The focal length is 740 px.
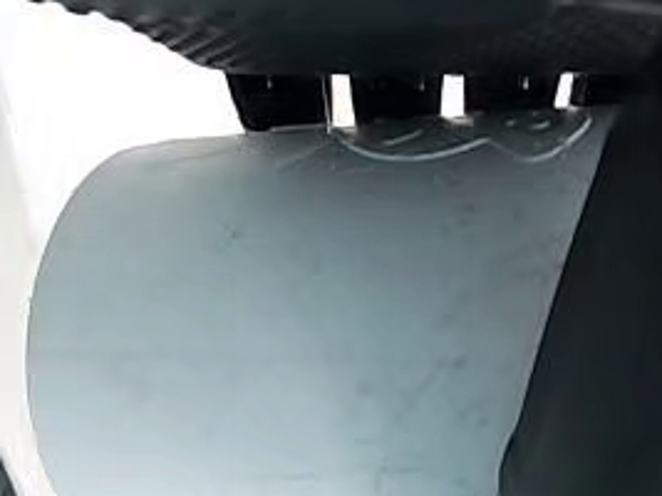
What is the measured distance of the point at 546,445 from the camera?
0.062 metres

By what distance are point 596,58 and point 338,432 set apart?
0.160 ft

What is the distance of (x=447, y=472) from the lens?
78mm

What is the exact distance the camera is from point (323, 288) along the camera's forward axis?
88mm

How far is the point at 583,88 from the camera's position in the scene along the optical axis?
9.9 centimetres

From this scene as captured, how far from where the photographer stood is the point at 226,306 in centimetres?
9.3

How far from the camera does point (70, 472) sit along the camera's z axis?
102 mm

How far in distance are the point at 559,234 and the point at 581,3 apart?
0.030 metres

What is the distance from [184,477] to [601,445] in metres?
0.057

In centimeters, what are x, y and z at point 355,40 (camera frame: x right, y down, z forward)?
(0.3, -1.9, 7.1)

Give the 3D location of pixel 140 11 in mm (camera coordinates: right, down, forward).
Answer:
(-17, -21, 70)

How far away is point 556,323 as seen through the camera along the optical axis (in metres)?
0.064

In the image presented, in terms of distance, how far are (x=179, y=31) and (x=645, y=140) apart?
4.6 centimetres

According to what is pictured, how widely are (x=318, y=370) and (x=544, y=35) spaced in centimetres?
4.4

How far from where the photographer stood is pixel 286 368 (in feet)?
0.288

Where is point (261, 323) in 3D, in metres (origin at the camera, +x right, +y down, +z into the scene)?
(-0.008, 0.009, 0.090)

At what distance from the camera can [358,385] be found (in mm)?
83
